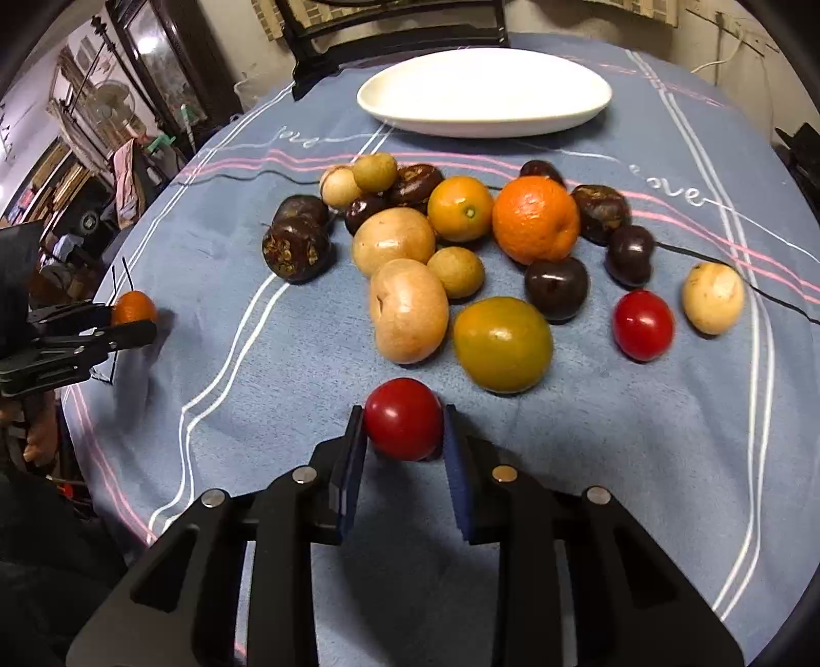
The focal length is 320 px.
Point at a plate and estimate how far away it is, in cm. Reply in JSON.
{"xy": [476, 93], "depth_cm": 25.3}
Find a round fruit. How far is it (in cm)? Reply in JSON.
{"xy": [502, 339], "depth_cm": 11.1}
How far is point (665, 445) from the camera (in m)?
0.097
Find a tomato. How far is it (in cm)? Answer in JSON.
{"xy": [403, 413], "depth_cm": 11.1}
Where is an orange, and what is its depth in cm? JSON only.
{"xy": [536, 218], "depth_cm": 12.7}
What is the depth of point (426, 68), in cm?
28.9
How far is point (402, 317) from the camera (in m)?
0.122
